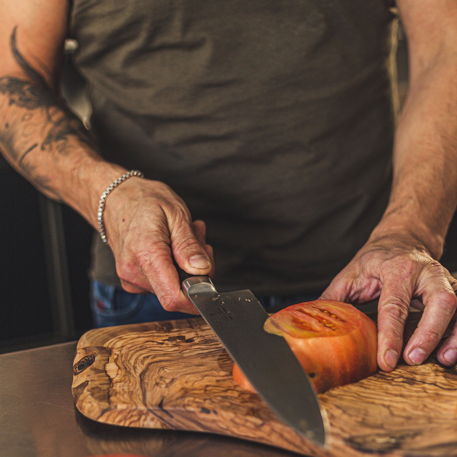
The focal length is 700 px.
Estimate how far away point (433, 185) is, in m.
0.713
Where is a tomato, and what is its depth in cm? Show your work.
Position in the image: (325, 342)
Opposite edges: (235, 364), (376, 345)
Span in pixels = sqrt((376 - 235)^2 + (364 - 345)^2) = 142 px
Physical span: about 11.2 cm
Distance from the camera = focal length * physical span / span in pixels = 700 * 11.2 / 142 = 55.2 cm
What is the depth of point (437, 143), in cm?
73.5
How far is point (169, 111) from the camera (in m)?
0.770
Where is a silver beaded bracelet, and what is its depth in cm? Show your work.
Position in the image: (106, 195)
Opposite edges: (98, 232), (130, 170)
Span in pixels = sqrt((130 - 98)^2 + (232 - 170)^2) = 70 px
Physical span: about 6.8 cm
Distance from the camera = focal length * physical span / span in pixels = 700 * 6.8 / 70 = 68.0 cm
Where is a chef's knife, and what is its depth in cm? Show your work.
Position in the image: (260, 354)
Opposite edges: (175, 263), (324, 444)
Span in pixels = sqrt((324 - 175)^2 + (444 - 263)^2) = 234 px
Physical span: about 17.6 cm
Distance from the camera = focal length * physical span / span in pixels = 700 * 17.6 / 234 = 52.6 cm
